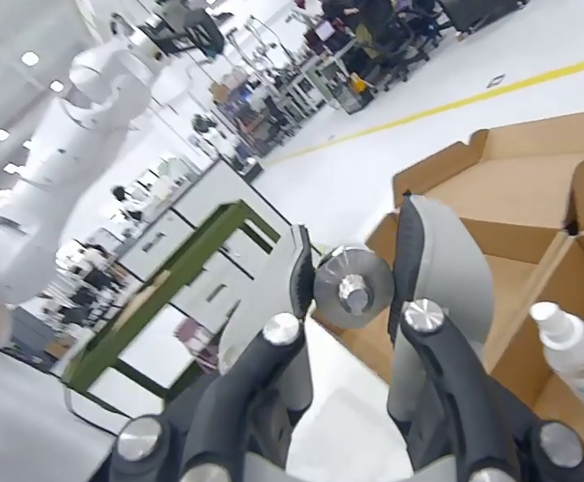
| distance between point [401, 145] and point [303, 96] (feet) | 13 |
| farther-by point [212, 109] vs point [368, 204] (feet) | 13 |
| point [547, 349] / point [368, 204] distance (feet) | 8 |
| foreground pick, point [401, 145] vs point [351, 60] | point [401, 145] |
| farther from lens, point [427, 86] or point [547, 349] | point [427, 86] |
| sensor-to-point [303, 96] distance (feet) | 22 |
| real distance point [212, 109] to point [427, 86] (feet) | 14 |
